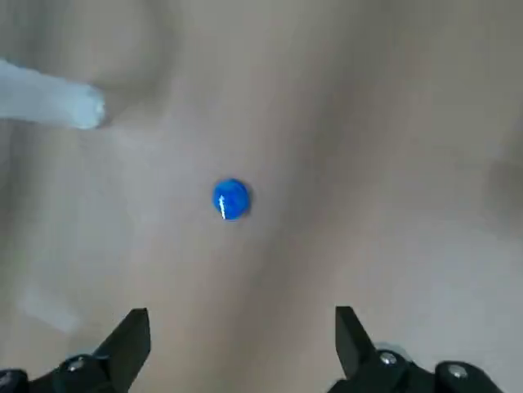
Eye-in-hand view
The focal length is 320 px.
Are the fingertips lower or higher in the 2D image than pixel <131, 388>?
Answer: higher
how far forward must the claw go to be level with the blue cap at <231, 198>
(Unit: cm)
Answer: 36.3 centimeters
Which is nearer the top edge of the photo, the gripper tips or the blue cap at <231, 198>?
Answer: the blue cap at <231, 198>
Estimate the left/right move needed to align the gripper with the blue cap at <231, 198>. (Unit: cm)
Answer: 4.3 centimeters to the left
